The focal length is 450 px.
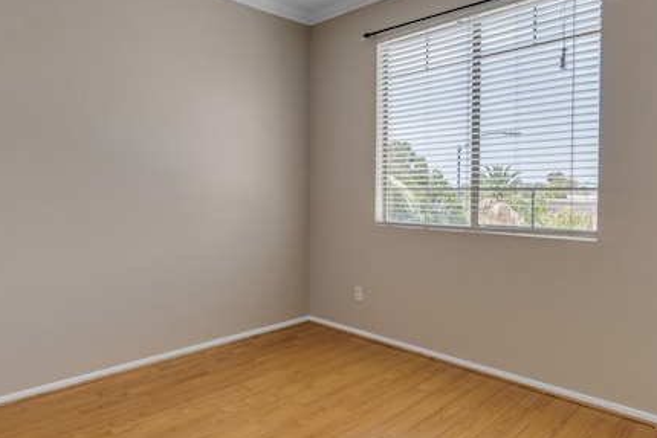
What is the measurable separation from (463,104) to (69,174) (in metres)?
2.58

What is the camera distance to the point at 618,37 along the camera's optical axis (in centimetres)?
246

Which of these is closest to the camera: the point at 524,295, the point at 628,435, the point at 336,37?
the point at 628,435

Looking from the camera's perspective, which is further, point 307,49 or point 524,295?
point 307,49

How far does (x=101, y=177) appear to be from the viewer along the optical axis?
266cm

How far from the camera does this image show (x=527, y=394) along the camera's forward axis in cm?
278

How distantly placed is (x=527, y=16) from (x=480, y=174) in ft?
3.28

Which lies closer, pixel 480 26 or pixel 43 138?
pixel 43 138

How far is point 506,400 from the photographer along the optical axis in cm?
269

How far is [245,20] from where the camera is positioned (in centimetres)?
342

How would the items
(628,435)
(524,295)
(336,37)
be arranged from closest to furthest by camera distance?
(628,435)
(524,295)
(336,37)

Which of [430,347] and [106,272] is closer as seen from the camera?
[106,272]

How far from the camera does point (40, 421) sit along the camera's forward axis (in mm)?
2190

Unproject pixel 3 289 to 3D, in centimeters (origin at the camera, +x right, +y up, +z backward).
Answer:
(-179, -39, -231)

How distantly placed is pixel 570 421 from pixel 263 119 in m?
2.81

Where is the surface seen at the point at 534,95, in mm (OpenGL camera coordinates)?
(1217, 750, -2775)

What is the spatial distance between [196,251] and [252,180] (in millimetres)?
746

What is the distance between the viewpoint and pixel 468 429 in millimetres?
2355

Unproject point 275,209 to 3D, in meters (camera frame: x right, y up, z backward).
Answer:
(-0.46, 0.08, -3.79)

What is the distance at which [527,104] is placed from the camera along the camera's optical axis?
280cm

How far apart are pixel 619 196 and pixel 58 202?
3.12 metres

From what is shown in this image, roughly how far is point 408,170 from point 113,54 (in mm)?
2209

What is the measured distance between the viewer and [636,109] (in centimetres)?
244
